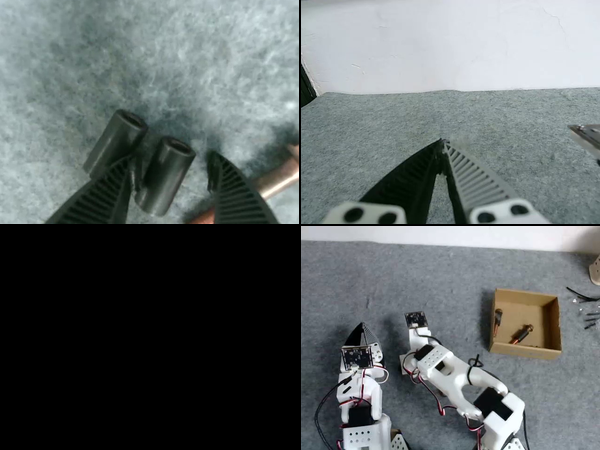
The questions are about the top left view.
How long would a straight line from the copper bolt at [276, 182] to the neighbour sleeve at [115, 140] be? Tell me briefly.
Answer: About 0.059m, straight-line.
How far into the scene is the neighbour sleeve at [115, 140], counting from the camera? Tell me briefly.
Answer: It's 0.088m away.
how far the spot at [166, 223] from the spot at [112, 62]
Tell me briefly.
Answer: ~0.071m
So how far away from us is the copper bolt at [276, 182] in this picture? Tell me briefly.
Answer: I'd say 0.085m.
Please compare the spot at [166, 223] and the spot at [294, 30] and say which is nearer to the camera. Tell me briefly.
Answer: the spot at [294, 30]
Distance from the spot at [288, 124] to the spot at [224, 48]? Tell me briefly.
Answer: My estimate is 0.036m.
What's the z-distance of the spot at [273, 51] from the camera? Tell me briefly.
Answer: About 0.083m.
